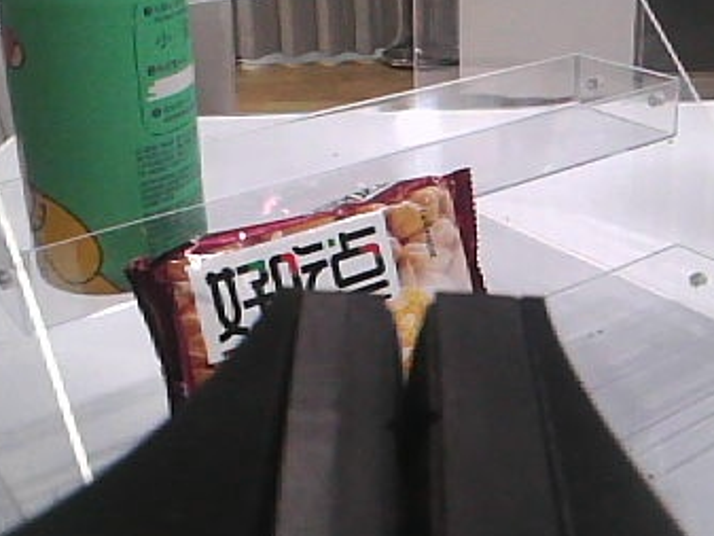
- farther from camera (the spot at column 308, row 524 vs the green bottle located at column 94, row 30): green bottle located at column 94, row 30
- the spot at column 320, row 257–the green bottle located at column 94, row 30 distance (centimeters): 11.2
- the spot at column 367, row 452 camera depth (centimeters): 8.9
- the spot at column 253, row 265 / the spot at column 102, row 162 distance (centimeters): 6.6
